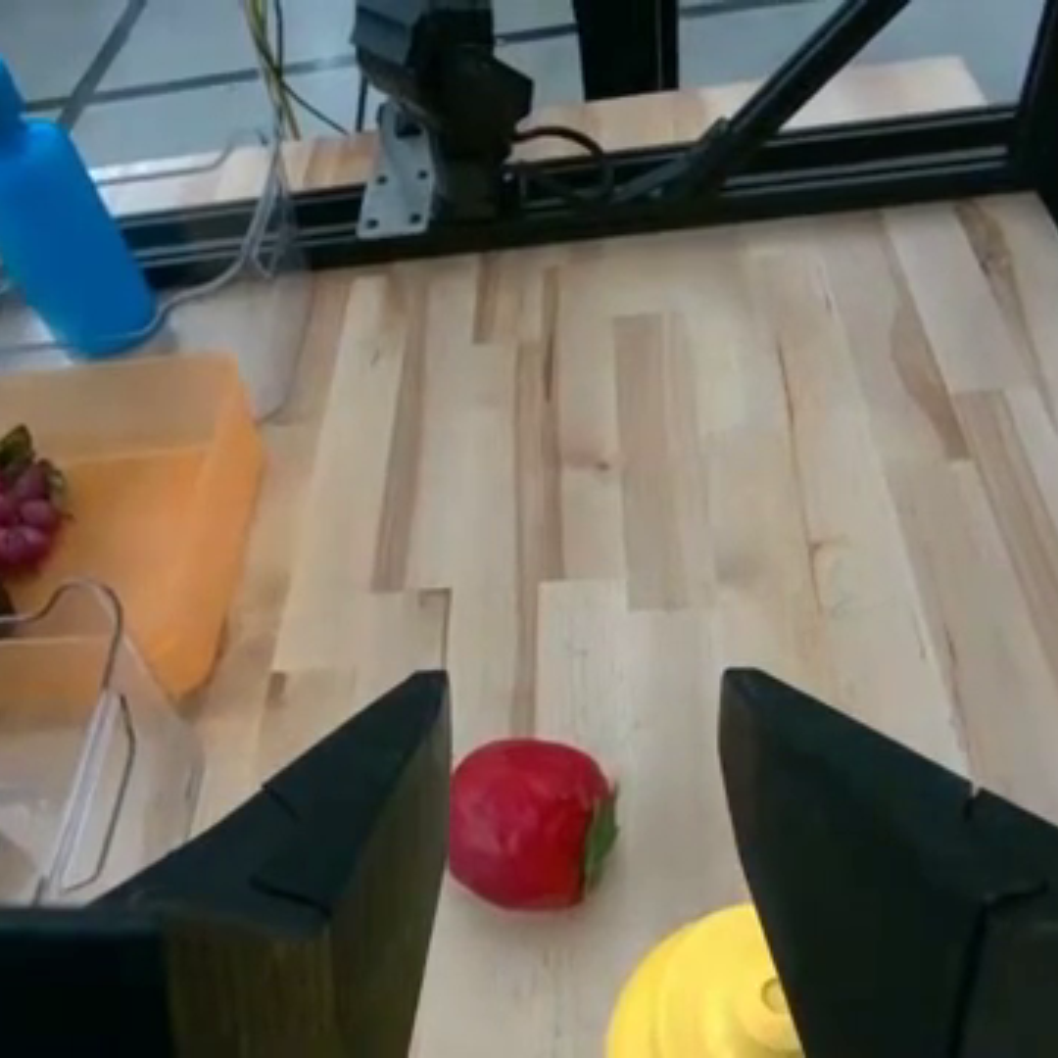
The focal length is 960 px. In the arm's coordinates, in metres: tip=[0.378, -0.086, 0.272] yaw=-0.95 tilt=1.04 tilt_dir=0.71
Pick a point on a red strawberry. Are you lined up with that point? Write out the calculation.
Red strawberry: at (533, 794)
Going straight down, the gripper lands at: (641, 1009)
Gap right in the image ~ -0.035 m
Gap up in the image ~ 0.092 m
Image right, in the arm's axes = (cos(yaw), sin(yaw)) = (cos(-0.95), sin(-0.95)) = (0.582, -0.813)
Image up, in the arm's axes = (-sin(yaw), cos(yaw)) = (0.813, 0.582)
Move = gap right * image right + gap up * image up = -0.035 * (0.582, -0.813) + 0.092 * (0.813, 0.582) = (0.054, 0.082) m
New position = tip + move = (0.378, -0.086) + (0.054, 0.082) = (0.432, -0.004) m
Length of the move = sqrt(0.054**2 + 0.082**2) = 0.098 m
Lined up (within 0.02 m)? 0.098 >= 0.02, so no
